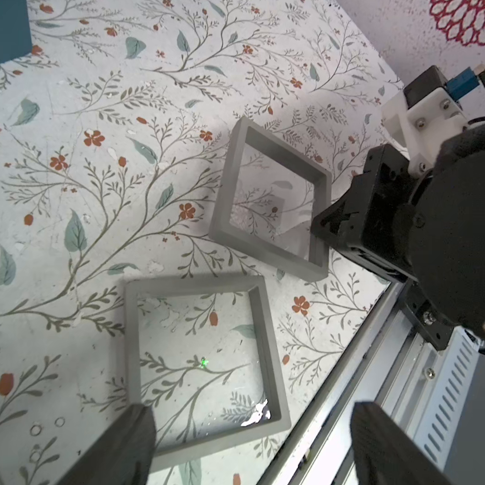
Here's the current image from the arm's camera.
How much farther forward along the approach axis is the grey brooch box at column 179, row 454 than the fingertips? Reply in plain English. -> The grey brooch box at column 179, row 454 lies ahead of the gripper tips, along the gripper axis, by 2.0 in.
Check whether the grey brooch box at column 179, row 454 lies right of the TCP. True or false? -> false
